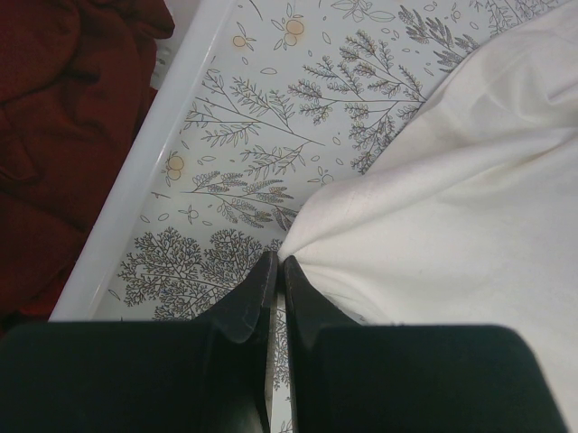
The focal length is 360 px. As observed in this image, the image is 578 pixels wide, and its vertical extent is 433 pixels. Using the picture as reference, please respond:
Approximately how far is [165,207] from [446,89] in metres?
0.224

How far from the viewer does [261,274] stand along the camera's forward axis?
0.377 feet

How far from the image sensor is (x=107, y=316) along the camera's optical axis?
0.755 feet

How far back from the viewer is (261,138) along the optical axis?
0.248 m

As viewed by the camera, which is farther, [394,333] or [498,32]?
[498,32]

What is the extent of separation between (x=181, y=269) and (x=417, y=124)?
198 millimetres

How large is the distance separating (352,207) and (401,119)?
0.299ft

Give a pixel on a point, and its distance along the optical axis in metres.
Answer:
(297, 236), 0.205 metres

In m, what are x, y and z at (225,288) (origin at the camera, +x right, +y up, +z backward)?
(-0.039, -0.047, -0.242)

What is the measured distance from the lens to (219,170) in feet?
0.799

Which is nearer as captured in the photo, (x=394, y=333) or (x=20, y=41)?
(x=394, y=333)

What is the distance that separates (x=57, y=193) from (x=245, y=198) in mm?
113

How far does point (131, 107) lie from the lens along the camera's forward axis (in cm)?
18.3

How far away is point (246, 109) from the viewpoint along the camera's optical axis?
0.248 metres

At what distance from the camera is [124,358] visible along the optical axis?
0.103ft

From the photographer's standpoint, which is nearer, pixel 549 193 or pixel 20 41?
pixel 20 41

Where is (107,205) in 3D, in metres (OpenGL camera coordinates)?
(-0.068, 0.006, -0.136)

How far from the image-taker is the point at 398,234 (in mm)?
248
